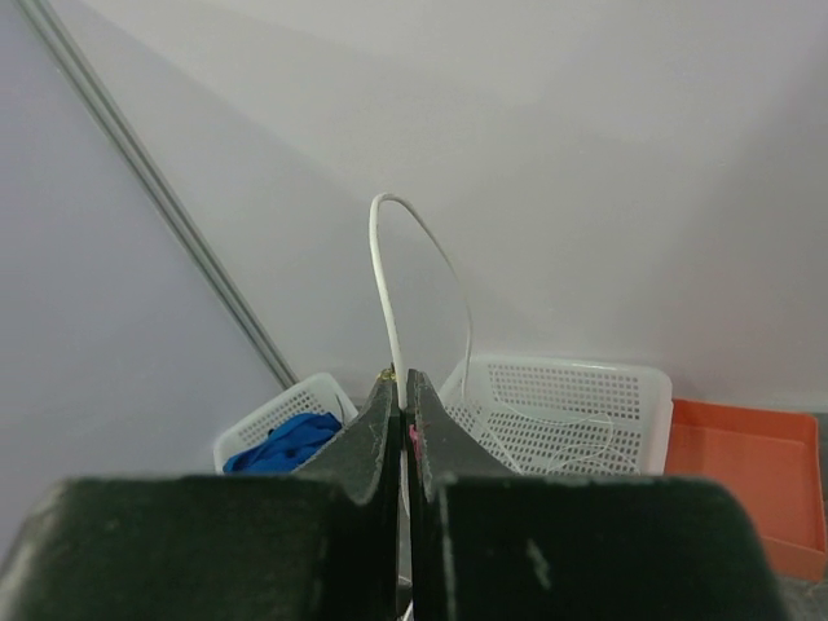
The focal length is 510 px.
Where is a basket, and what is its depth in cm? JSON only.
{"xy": [317, 395], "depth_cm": 101.9}
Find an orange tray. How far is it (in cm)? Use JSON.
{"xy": [760, 453], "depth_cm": 69.2}
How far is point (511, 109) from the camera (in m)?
0.614
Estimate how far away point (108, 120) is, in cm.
80.6
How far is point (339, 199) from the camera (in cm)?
78.8
